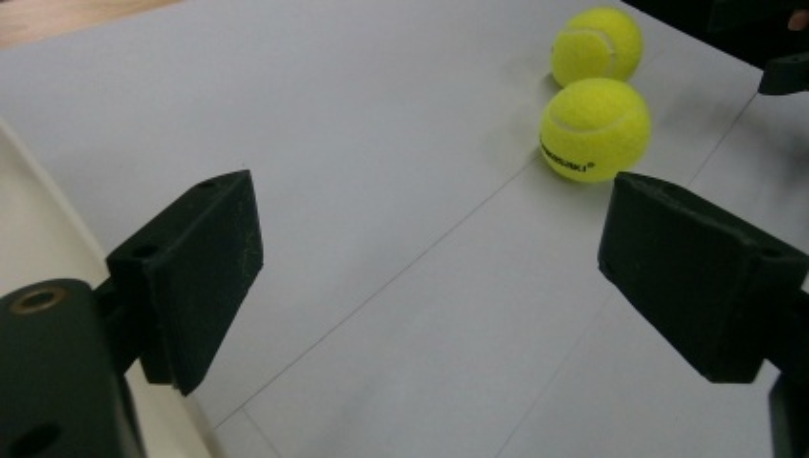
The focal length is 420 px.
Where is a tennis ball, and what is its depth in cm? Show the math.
Position in the image: (596, 123)
Endpoints: (595, 79), (595, 180)
Apparent span = 180 − 79 = 101 px
Actual span ≈ 6.2 cm
Distance = focal length × actual span / apparent span = 420 × 6.2 / 101 = 25.8 cm
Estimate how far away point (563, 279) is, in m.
0.24
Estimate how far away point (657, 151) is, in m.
0.33
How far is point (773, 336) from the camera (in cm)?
6.5
